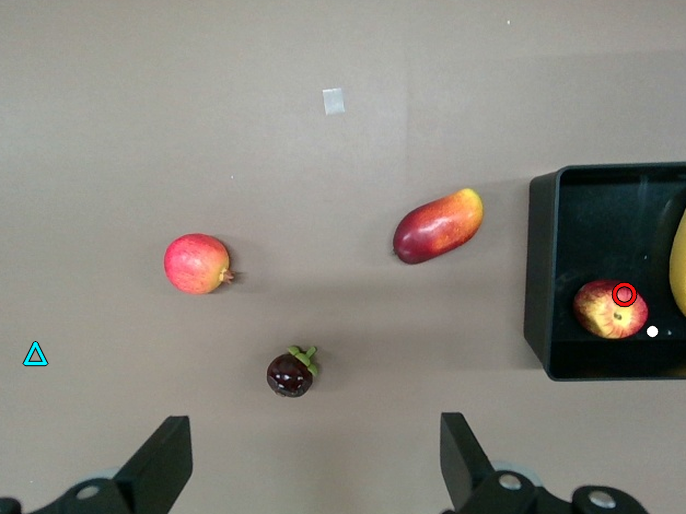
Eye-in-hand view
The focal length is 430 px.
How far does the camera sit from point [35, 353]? The camera is 618 mm from point [35, 353].
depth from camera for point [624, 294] Its depth is about 493 mm.
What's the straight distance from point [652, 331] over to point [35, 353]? The distance is about 871 mm.
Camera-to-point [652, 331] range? About 561 mm.
